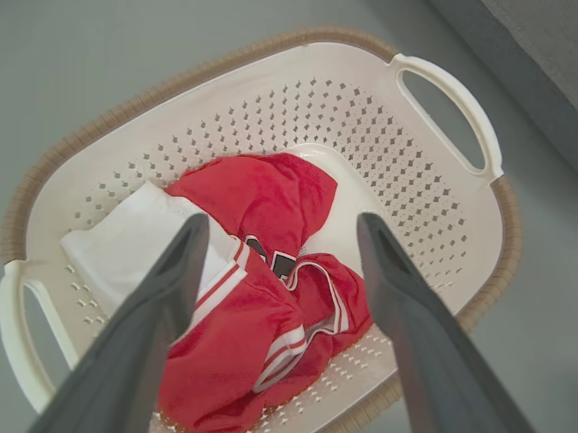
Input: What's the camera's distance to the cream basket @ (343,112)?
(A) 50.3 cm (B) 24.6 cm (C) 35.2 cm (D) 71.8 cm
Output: (C) 35.2 cm
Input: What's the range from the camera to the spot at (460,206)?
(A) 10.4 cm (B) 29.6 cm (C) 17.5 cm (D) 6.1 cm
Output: (B) 29.6 cm
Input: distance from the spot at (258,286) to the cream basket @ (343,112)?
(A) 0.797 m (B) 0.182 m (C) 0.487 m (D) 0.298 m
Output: (B) 0.182 m
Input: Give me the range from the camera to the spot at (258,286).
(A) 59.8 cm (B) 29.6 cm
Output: (B) 29.6 cm
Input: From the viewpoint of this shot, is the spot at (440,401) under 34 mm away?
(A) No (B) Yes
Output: (A) No
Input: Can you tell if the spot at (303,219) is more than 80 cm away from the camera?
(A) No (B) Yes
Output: (A) No
